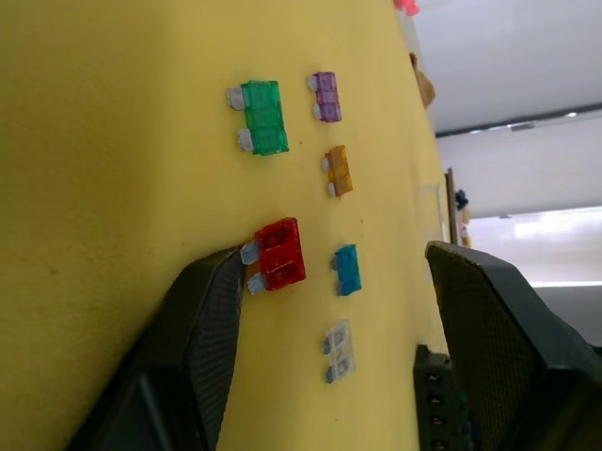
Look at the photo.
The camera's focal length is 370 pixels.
Prompt: For this image, determine the depth of the spot at [177, 277]. Give it in cm. Number only.
Response: 7.2

Prompt: Is the gap between the camera and the spot at [148, 238] smaller than 4 cm? Return a boolean.
Response: false

Prompt: Next: the spot at [362, 230] or the spot at [187, 348], which is closer to the camera?
Response: spot at [187, 348]

Prompt: Find the distance between the spot at [185, 87] and the camera. Give it in cm. Number only.
Response: 7.7

Prompt: What's the distance to the spot at [108, 89] from the camera position? Give it in cm. Number only.
Response: 6.2

Prompt: distance from camera to the spot at [270, 16]? Give it in cm. Number only.
Response: 11.5

Prompt: distance from the spot at [108, 89] to the spot at [362, 230]? Give it in cm. Number only.
Response: 13.5

